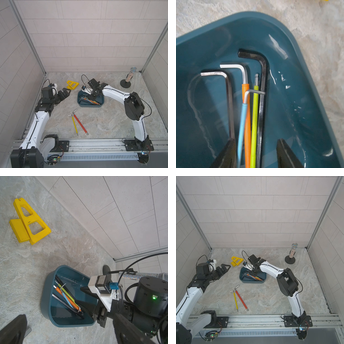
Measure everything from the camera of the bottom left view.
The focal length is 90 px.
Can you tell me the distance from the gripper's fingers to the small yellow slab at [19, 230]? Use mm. 262 mm.
